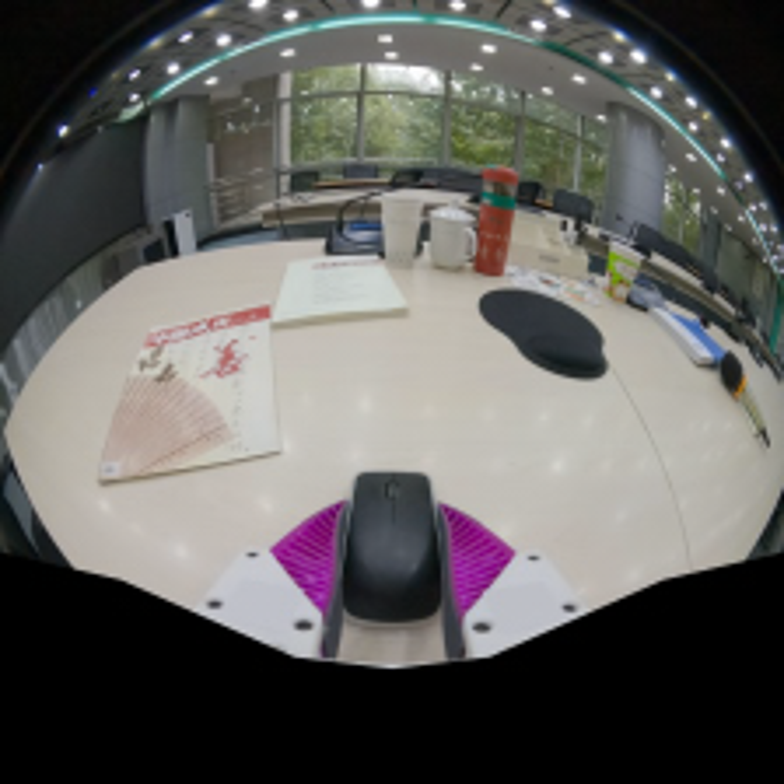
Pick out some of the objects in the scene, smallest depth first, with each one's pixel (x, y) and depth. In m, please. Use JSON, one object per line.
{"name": "white paper booklet", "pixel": [197, 393], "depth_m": 0.276}
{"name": "black mouse pad", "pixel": [558, 337], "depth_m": 0.364}
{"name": "white paper booklet", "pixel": [351, 285], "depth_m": 0.454}
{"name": "red tumbler", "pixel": [495, 225], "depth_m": 0.479}
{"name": "white cup", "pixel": [400, 218], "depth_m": 0.482}
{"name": "white cup", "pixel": [453, 239], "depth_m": 0.504}
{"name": "white paper booklet", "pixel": [547, 285], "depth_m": 0.545}

